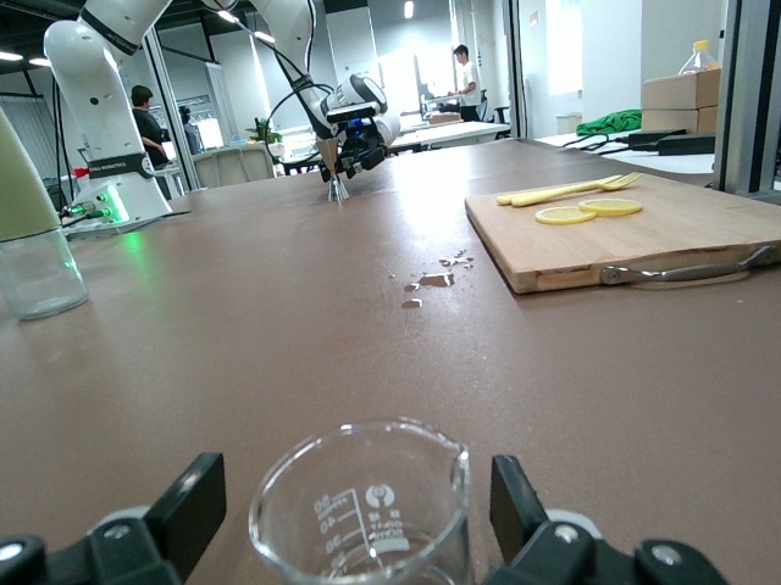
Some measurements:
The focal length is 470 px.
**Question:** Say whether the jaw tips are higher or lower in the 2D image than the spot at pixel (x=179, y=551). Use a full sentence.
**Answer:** The jaw tips are higher in the 2D image.

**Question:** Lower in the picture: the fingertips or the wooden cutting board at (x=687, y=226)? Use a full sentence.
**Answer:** In the picture, the fingertips appear lower than the wooden cutting board at (x=687, y=226).

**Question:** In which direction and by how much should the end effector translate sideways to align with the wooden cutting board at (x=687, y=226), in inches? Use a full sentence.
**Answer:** Relative to the jaws, the side-to-side position of the wooden cutting board at (x=687, y=226) is 9.9 in right.

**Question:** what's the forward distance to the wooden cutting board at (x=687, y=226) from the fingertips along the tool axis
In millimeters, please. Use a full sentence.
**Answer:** The fingertips would draw even with the wooden cutting board at (x=687, y=226) after a forward move of 227 mm.

